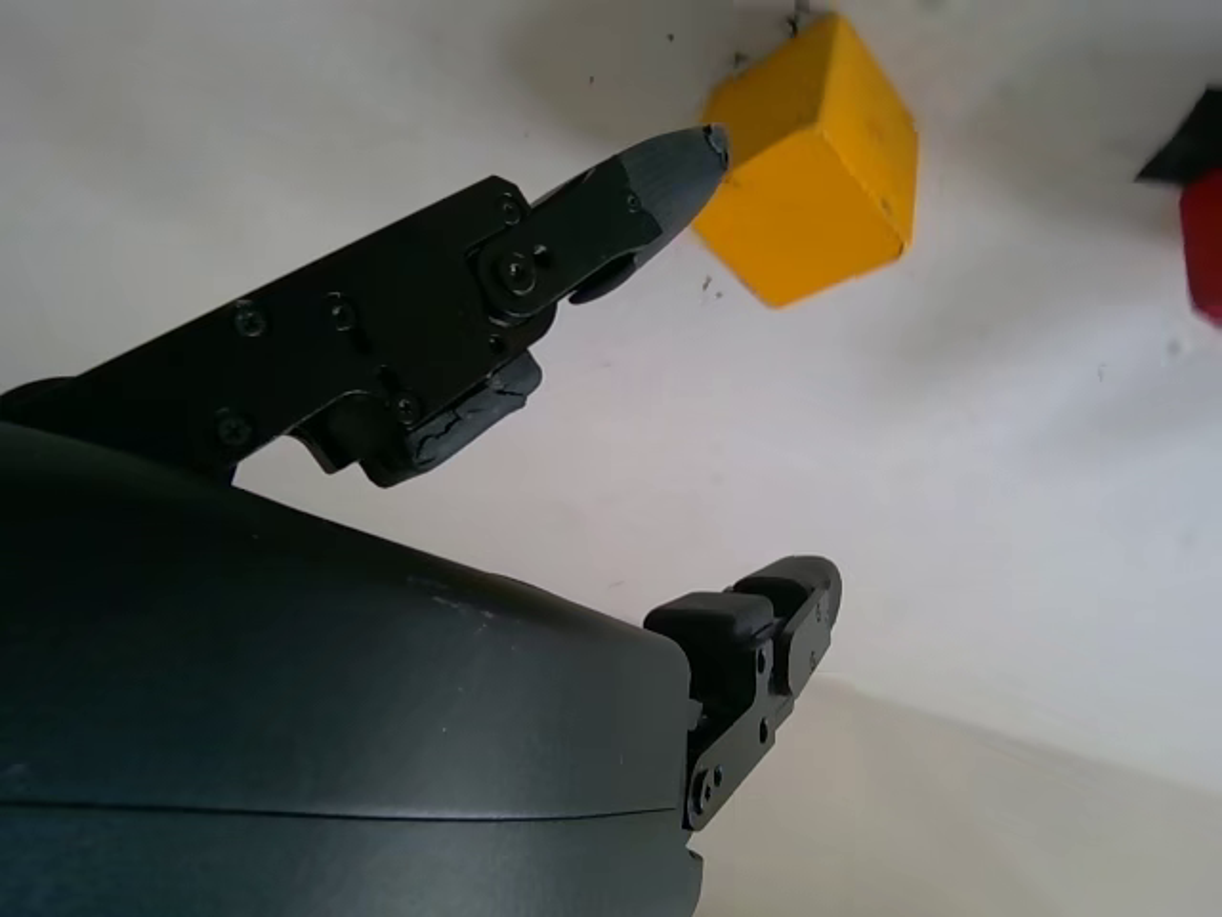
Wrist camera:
the yellow block near (x=812, y=165) physical width: 7.0 centimetres
lens-to-yellow block near (x=812, y=165) distance: 18.1 centimetres
